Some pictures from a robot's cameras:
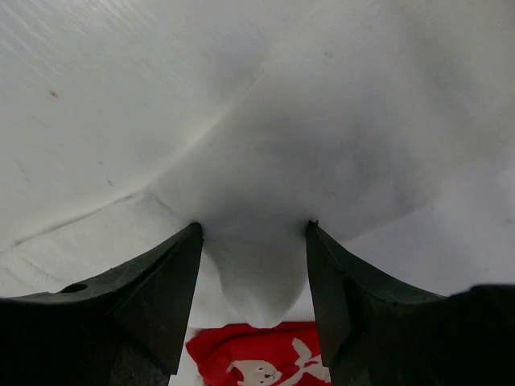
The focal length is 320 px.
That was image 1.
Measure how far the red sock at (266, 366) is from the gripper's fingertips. 11 cm
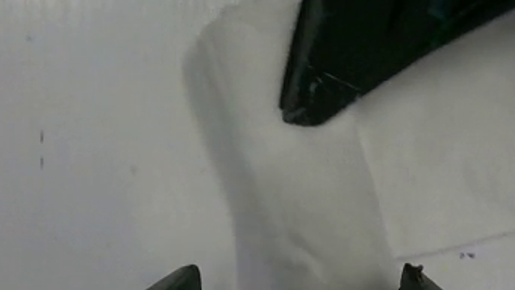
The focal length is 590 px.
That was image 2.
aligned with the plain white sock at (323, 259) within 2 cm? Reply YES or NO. NO
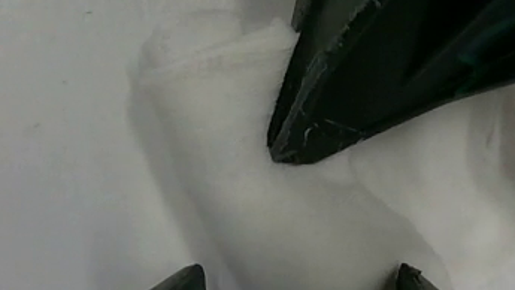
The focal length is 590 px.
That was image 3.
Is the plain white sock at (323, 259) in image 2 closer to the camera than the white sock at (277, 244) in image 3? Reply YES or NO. NO
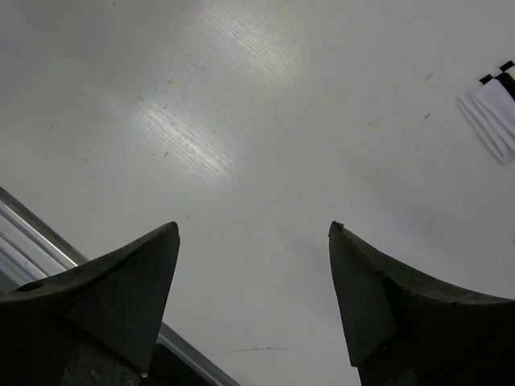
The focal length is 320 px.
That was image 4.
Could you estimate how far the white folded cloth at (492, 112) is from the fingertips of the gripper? 26 cm
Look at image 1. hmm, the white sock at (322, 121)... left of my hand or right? right
